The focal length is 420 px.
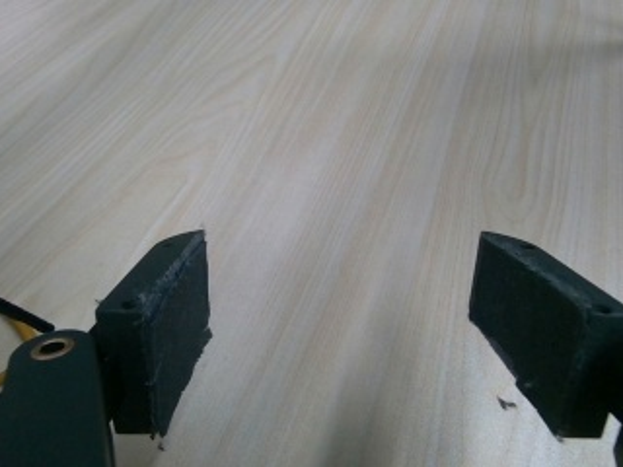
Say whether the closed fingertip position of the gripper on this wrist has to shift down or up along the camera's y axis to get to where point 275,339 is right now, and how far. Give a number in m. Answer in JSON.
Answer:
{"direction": "down", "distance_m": 0.033}

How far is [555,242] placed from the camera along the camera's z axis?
183 mm

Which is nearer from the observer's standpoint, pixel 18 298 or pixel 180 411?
pixel 180 411

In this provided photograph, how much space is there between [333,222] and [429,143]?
0.075m

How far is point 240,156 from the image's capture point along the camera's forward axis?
230 millimetres

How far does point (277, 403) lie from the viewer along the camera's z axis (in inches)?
5.85

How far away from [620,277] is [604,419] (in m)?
0.118

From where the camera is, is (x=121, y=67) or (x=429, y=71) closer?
(x=429, y=71)

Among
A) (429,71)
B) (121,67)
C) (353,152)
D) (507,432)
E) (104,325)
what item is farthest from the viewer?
(121,67)

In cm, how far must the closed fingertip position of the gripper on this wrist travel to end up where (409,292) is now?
6.9

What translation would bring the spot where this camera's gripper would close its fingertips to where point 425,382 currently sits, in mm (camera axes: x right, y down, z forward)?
(33, 45, 36)

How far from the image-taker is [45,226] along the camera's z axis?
207 mm

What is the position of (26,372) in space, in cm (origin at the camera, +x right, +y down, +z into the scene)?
(-4.2, 2.0, 6.1)

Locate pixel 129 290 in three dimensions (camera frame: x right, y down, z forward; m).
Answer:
(-0.033, 0.010, 0.075)

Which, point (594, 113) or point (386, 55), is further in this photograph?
point (386, 55)

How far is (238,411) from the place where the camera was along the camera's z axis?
0.147 metres

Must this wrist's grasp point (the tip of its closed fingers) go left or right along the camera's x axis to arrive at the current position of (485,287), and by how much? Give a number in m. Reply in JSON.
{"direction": "right", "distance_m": 0.038}

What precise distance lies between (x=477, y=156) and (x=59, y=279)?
8.28 inches

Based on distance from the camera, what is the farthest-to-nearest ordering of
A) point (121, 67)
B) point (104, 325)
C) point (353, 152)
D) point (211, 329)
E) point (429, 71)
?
point (121, 67)
point (429, 71)
point (353, 152)
point (211, 329)
point (104, 325)

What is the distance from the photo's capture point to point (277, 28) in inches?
12.52

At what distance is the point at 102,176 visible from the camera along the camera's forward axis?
22.8cm

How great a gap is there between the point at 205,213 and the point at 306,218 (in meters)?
0.050

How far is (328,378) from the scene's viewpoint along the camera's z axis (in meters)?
0.153

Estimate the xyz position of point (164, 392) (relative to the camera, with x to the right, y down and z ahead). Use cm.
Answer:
(-2.7, 2.9, 7.6)

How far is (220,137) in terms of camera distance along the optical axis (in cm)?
24.2

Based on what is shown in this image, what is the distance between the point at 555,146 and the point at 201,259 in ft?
0.661

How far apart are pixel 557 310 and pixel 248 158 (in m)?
0.178
